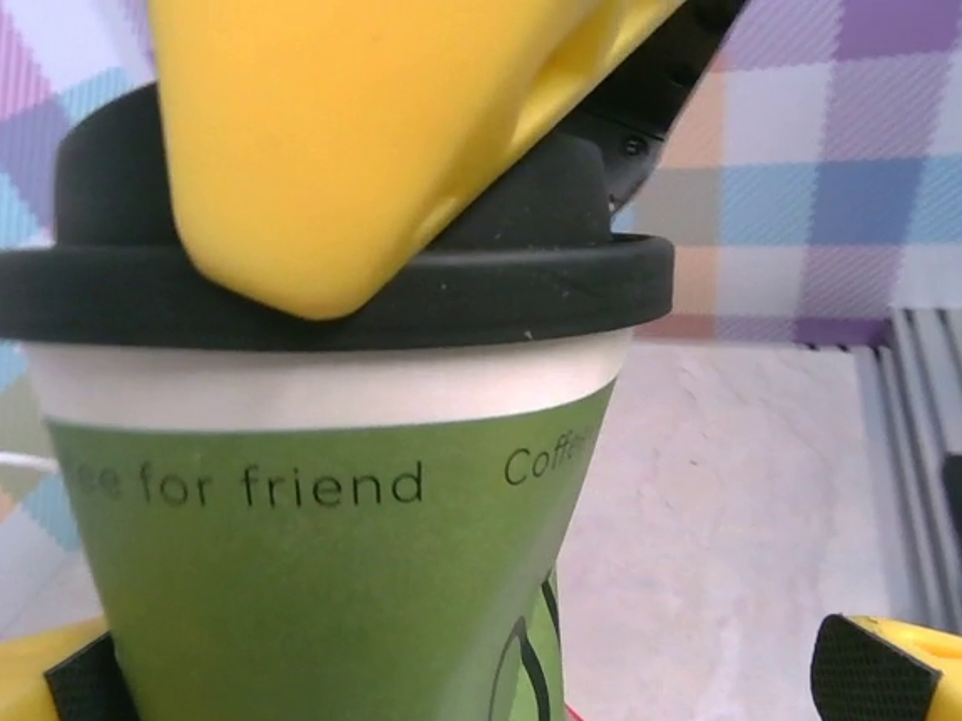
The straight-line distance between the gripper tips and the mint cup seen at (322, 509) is 4 centimetres.
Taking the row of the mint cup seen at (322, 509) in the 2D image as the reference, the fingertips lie below it.
